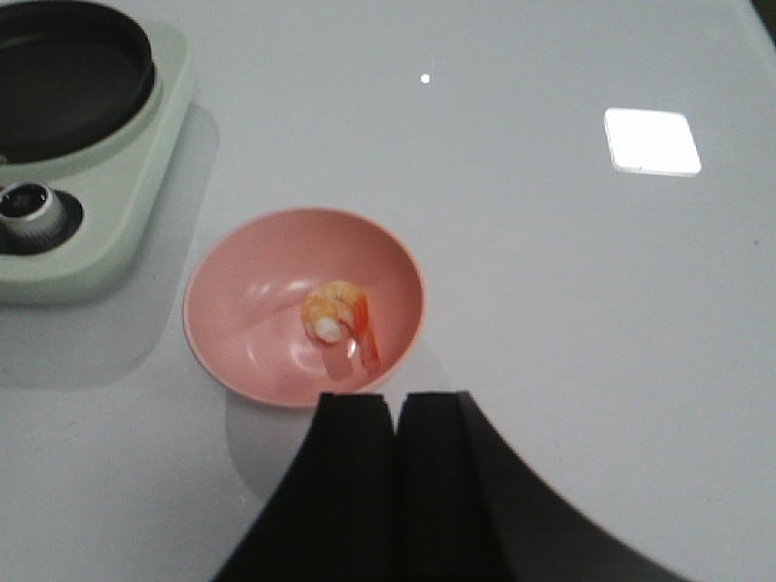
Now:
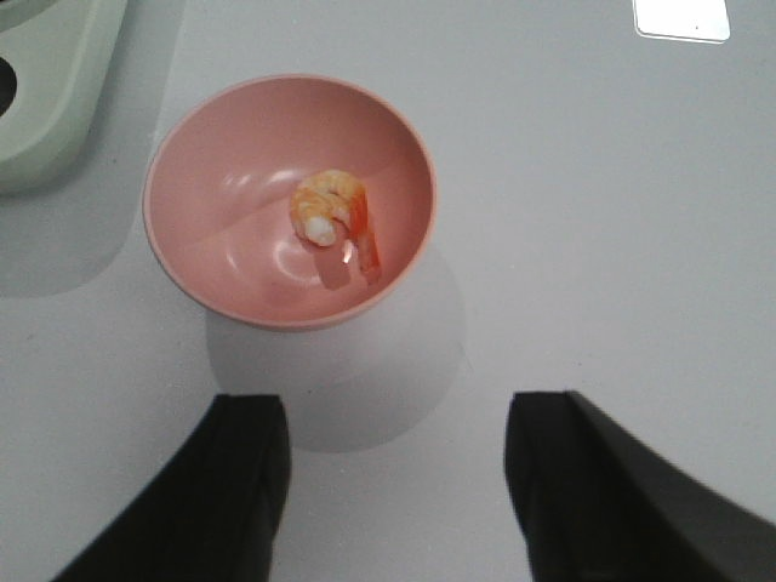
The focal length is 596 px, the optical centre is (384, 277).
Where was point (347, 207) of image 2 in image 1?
[350, 311]
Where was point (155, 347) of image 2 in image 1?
[181, 433]
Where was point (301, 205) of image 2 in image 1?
[312, 309]
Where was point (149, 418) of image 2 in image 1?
[173, 497]
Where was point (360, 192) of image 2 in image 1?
[362, 298]
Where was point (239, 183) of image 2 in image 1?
[260, 292]
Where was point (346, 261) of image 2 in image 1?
[349, 356]
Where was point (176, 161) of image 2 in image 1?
[211, 273]
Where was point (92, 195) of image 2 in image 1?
[134, 303]
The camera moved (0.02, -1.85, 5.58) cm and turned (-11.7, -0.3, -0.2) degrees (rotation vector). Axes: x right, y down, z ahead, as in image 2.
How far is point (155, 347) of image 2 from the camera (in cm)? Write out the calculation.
In image 1: (181, 433)
Lens distortion: small
With the camera's turn undone = (181, 433) rotated by (11.7, 0.3, 0.2) degrees = (190, 307)
Parallax in y = 307 - 347 = -40 px
Pixels from centre = 307 - 277 = 30 px
Depth = (focal length × move down - pixels from centre × move ahead) / parallax = (596 × (-1.85) - 30 × 5.58) / (-40) = (-1102.6 - 167.4) / (-40) = -1270 / (-40) = 31.8 cm
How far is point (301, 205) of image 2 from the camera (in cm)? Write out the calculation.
In image 1: (312, 309)
Lens distortion: small
With the camera's turn undone = (312, 309) rotated by (11.7, 0.3, 0.2) degrees = (315, 186)
Parallax in y = 186 - 205 = -19 px
Pixels from centre = 186 - 277 = -91 px
Depth = (focal length × move down - pixels from centre × move ahead) / parallax = (596 × (-1.85) - (-91) × 5.58) / (-19) = (-1102.6 - (-507.78)) / (-19) = -594.82 / (-19) = 31.3 cm
